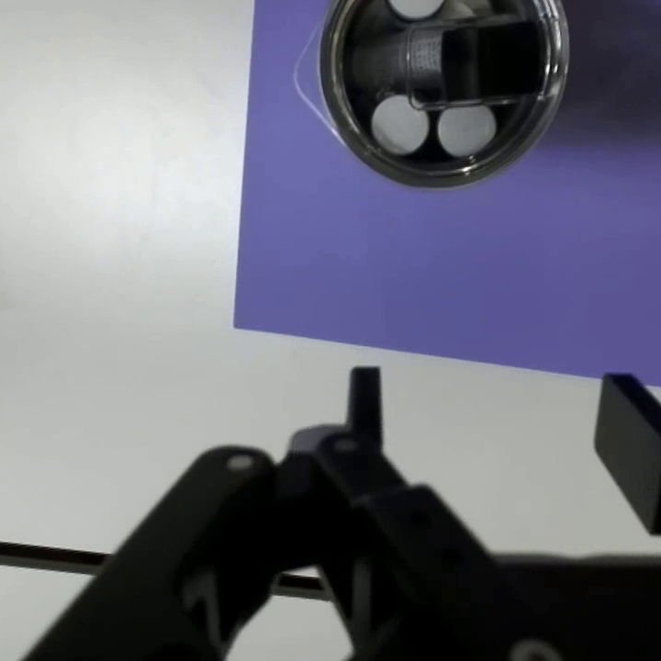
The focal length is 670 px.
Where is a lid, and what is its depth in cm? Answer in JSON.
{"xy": [442, 174], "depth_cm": 25.4}
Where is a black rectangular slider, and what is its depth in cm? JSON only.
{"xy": [492, 61], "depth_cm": 23.6}
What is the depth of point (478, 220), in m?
0.355
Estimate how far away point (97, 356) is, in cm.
39.1
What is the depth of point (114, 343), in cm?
38.7
